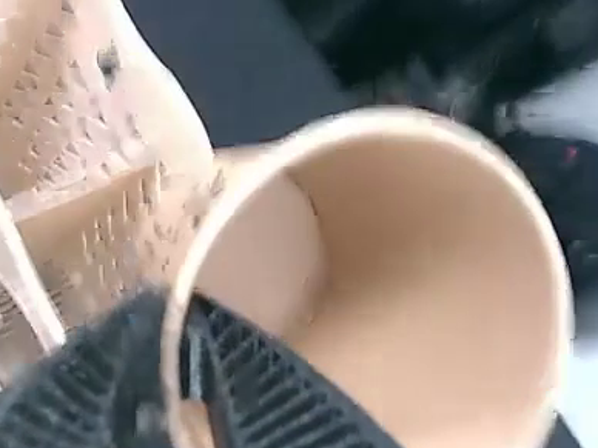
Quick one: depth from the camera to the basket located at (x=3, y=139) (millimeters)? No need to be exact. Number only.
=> 319
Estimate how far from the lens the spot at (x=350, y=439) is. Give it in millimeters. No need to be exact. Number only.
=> 98
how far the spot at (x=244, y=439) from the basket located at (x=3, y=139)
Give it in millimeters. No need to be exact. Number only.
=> 267
